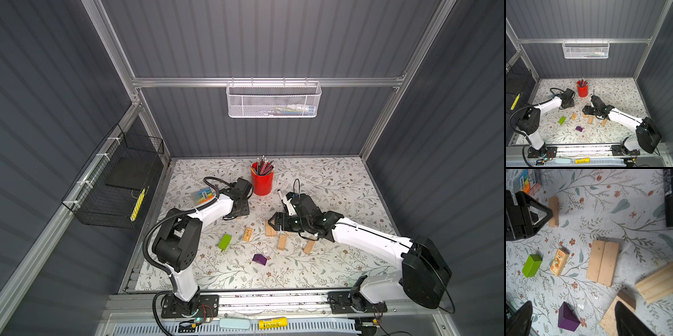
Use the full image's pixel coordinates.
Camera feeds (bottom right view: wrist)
What's the straight distance from the surface at [582, 224] over to the blocks at pixel [603, 263]? [m] Roughly is fine.
0.10

Along the viewing direction, how far away is the blocks at pixel [603, 263]? [m] Roughly is fine.
0.19

Compute the depth of the surface at [549, 316] in camera coordinates. [m] Roughly is fine.
0.26

How far is the surface at [526, 232] from where the picture was taken? [m] Roughly is fine.
0.14

